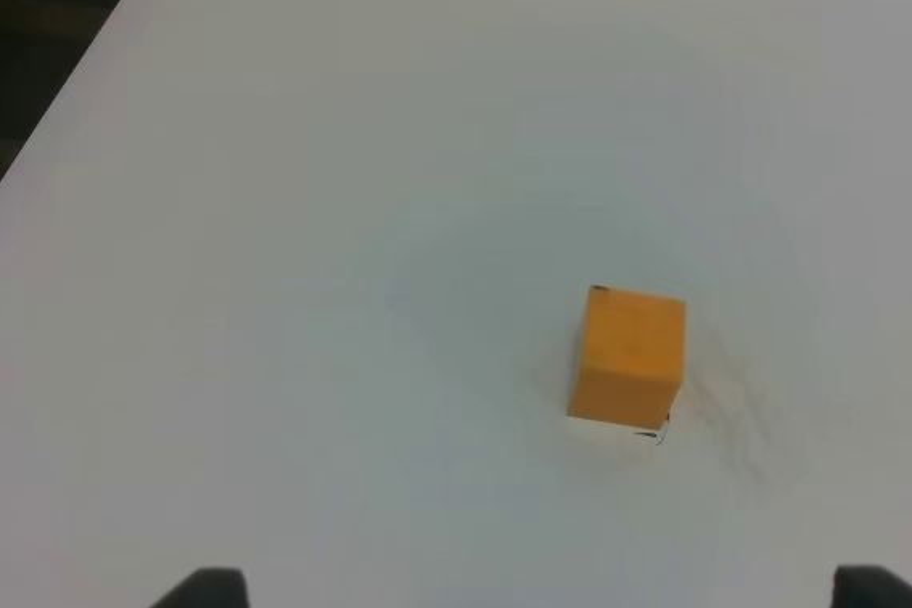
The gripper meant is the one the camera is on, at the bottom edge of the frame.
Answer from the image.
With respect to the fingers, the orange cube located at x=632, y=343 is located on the right.
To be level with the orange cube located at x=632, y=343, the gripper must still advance 10 inches.
